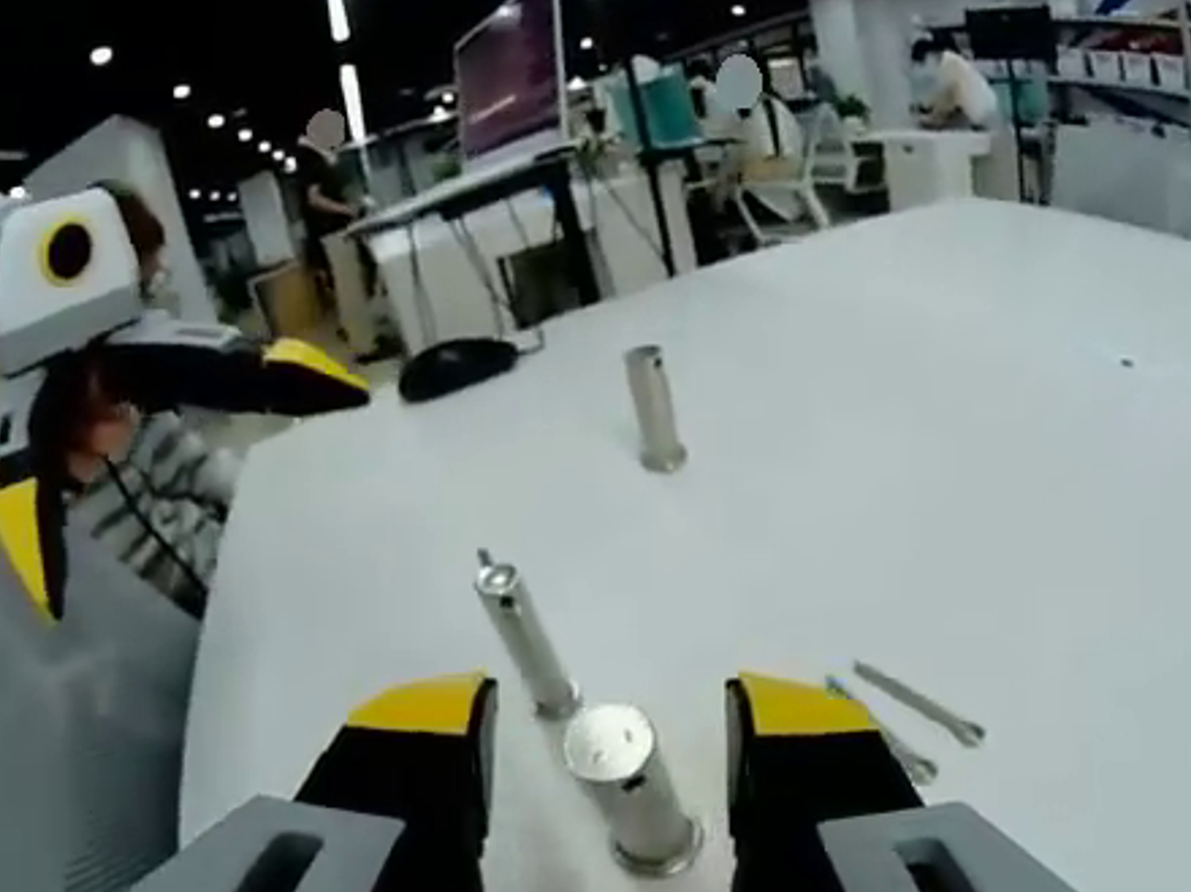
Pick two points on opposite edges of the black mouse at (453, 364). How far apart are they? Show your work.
True size ≈ 10.3 cm
Edges: (400, 385), (509, 343)
Size in pixels = √((509 - 400)² + (385 - 343)²) = 117 px
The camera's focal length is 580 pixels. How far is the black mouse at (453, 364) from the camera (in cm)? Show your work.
Distance from the camera = focal length · true size / size in pixels = 580 · 10.3 / 117 = 51.1 cm
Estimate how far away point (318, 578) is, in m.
0.285
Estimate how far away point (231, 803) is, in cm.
15.6
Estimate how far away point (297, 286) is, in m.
4.419
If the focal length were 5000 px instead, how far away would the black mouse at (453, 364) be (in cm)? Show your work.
Distance from the camera = focal length · true size / size in pixels = 5000 · 10.3 / 117 = 440.2 cm
